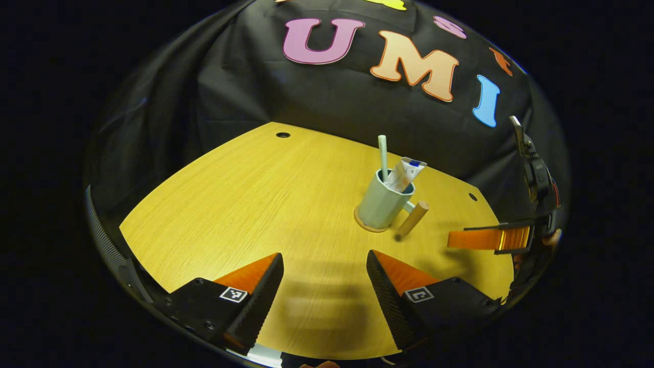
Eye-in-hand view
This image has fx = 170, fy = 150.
distance from the round brown coaster at pixel [363, 226] to the spot at [376, 255]	0.156 meters.
depth reading for the spot at [300, 216]	0.280 meters.
farther one between the spot at [363, 67] and the pale green faceted cup at pixel [380, 202]	The spot at [363, 67].
measured depth of the yellow wood-grain desk at pixel [255, 204]	0.275 meters.
estimated 3D distance, the pale green toothbrush at pixel [382, 154] to the white toothpaste tube at pixel [403, 173]	0.060 meters.
distance the spot at [416, 166] to the pale green faceted cup at pixel [380, 202]	0.087 meters.
lens-to-round brown coaster at pixel [363, 226] distance	0.285 meters.
